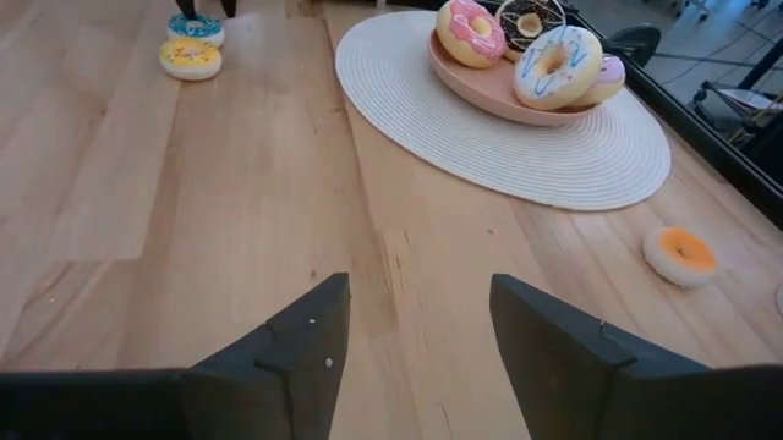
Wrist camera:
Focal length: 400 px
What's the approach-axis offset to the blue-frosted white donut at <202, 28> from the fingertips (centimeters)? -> Roughly 30.6 centimeters.
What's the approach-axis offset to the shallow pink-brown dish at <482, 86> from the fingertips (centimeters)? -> Roughly 33.4 centimeters.
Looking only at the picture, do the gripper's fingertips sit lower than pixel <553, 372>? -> No.
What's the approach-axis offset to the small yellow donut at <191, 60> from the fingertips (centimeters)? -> Roughly 26.1 centimeters.
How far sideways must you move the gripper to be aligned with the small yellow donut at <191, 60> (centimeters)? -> Roughly 17.5 centimeters left.
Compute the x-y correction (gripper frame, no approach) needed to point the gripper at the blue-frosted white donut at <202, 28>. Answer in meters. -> It's 0.182 meters left and 0.096 meters up.
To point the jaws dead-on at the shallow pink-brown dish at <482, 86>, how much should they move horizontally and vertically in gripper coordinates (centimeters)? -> It's 8.4 centimeters right and 4.5 centimeters up in the gripper's frame.
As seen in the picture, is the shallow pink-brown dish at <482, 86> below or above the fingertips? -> The shallow pink-brown dish at <482, 86> appears above the fingertips in the picture.
